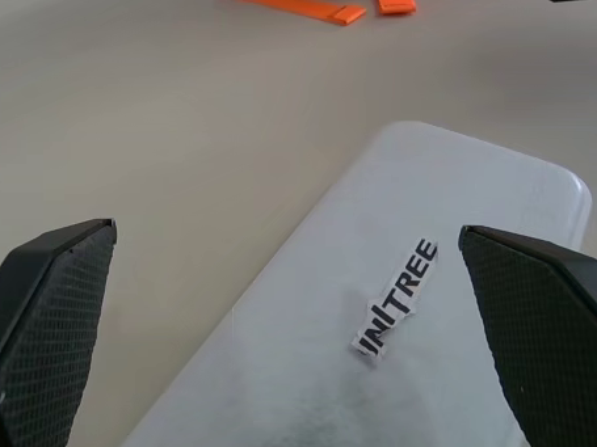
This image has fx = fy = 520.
The photo places the box at pixel column 385, row 337 at a depth of 13.8 cm.
distance from the box at pixel column 385, row 337 to pixel column 78, row 359 is roughly 8.3 cm
The range from the camera to pixel column 291, row 319 is 14.2 cm.
